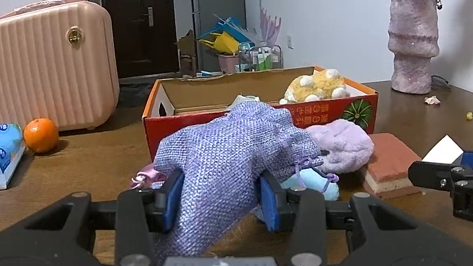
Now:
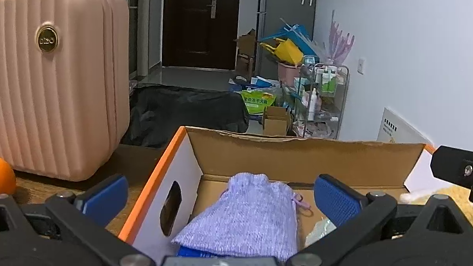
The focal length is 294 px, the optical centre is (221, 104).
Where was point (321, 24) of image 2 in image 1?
[251, 13]
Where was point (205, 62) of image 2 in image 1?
[151, 69]
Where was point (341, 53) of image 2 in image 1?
[272, 35]
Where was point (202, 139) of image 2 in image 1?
[171, 86]
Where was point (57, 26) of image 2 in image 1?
[80, 28]
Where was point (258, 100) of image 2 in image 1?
hidden
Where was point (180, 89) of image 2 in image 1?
[139, 86]
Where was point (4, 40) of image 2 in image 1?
[42, 42]
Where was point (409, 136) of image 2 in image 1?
hidden
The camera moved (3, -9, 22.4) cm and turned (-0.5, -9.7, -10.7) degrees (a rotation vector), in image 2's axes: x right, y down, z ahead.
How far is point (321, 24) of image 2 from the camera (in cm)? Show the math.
Same point in image 1: (251, 13)
Lens distortion: too large to triangulate
Estimated depth ≈ 246.0 cm
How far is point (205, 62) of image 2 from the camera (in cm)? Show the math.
Same point in image 1: (151, 69)
Lens distortion: small
Corrected for the turn = (151, 69) rotated by (0.5, 9.7, 10.7) degrees = (209, 60)
Parallax in x = 209 − 205 = 4 px, too small to triangulate
Estimated depth ≈ 472.6 cm
